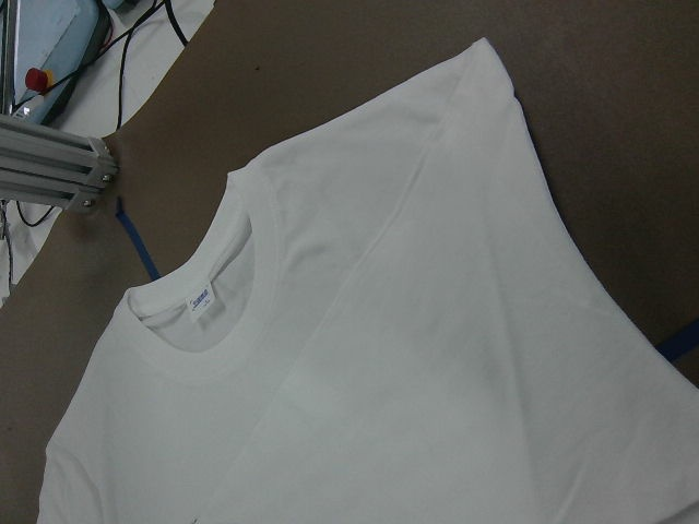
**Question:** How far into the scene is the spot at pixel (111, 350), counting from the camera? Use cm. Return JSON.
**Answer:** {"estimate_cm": 45.7}

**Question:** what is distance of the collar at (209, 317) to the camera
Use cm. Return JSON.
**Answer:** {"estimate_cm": 40.1}

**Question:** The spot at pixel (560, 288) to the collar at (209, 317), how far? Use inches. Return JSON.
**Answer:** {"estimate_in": 10.4}

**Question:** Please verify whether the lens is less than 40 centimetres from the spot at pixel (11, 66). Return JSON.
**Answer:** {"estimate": false}

